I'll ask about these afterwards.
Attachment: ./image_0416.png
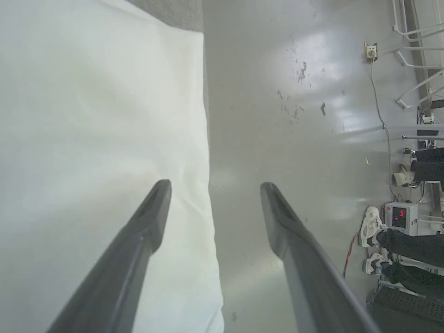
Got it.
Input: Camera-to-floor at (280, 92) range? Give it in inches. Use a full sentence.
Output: In this image, the depth of the floor at (280, 92) is roughly 29.9 in.
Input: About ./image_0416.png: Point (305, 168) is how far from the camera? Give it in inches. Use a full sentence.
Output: The estimated depth of point (305, 168) from the camera is 33.9 in.
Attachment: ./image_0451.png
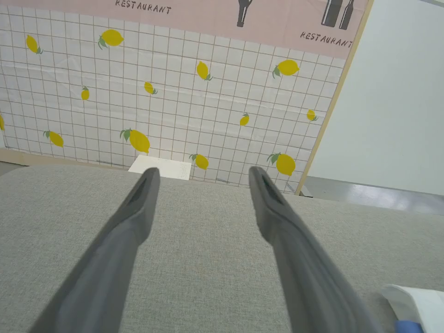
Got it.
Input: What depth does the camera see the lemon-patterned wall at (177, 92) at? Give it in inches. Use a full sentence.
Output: Relative to the camera, the lemon-patterned wall at (177, 92) sits at a depth of 30.5 in.
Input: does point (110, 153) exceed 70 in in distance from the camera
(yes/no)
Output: no
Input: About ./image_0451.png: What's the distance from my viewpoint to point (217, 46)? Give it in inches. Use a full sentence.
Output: The distance between the camera and point (217, 46) comes out to 28.3 in.
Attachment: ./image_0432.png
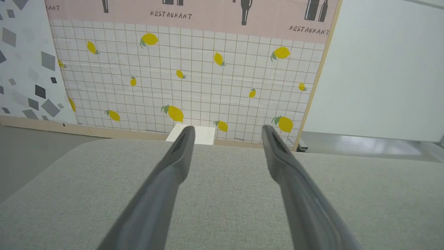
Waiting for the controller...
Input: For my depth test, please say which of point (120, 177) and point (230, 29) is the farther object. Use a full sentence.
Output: Of point (120, 177) and point (230, 29), the more remote from the camera is point (230, 29).
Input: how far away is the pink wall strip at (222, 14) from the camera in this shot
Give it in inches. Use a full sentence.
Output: The pink wall strip at (222, 14) is at a depth of 27.2 in.
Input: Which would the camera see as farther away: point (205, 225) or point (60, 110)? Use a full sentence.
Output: Comparing point (60, 110) and point (205, 225), the more distant object is point (60, 110).
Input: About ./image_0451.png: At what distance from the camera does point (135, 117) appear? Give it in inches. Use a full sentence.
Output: Relative to the camera, point (135, 117) sits at a depth of 31.7 in.
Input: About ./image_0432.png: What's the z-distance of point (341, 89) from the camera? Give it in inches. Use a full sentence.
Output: Along the camera's viewing axis, point (341, 89) is 38.4 in out.
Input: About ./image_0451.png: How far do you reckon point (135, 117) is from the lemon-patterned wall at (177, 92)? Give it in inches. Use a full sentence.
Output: In the real scene, point (135, 117) and the lemon-patterned wall at (177, 92) are separated by 7.3 in, point to point.
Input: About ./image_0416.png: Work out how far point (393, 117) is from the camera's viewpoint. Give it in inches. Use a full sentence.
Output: The distance from the camera to point (393, 117) is 68.9 in.
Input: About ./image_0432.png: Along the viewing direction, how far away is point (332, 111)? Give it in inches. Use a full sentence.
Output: The image puts point (332, 111) at a depth of 40.7 in.
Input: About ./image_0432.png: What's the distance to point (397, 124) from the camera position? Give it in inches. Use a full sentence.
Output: The camera is separated from point (397, 124) by 41.7 in.
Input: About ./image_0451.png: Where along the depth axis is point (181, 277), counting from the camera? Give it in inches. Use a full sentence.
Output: The depth of point (181, 277) is 8.8 in.
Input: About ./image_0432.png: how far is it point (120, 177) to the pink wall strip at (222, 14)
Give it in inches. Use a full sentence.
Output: The straight-line distance between point (120, 177) and the pink wall strip at (222, 14) is 27.0 in.
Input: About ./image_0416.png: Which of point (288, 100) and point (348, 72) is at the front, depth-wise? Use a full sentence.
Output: Between point (288, 100) and point (348, 72), the one more in the foreground is point (288, 100).
